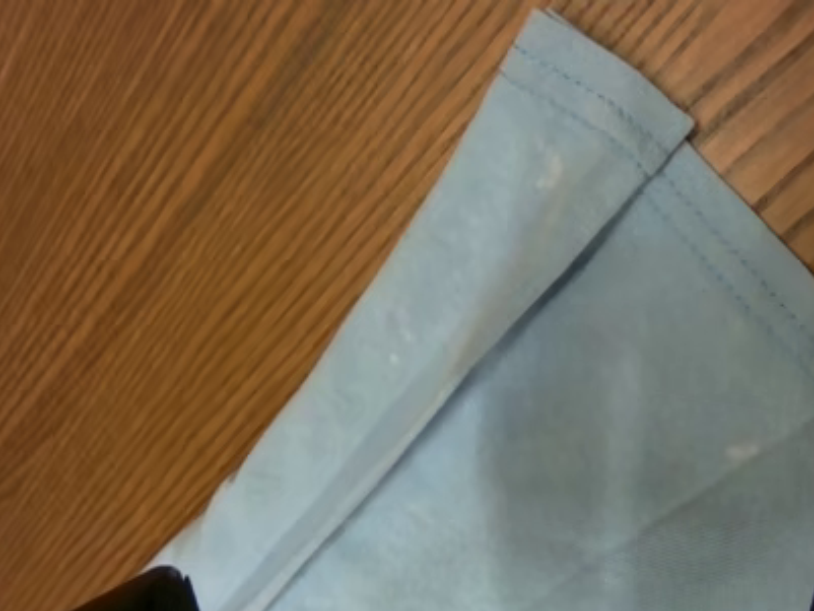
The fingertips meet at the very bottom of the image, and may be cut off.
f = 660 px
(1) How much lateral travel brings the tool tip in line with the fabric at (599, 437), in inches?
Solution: It comes to 1.0 in to the right.
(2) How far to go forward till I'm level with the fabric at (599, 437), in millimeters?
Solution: 74 mm ahead.
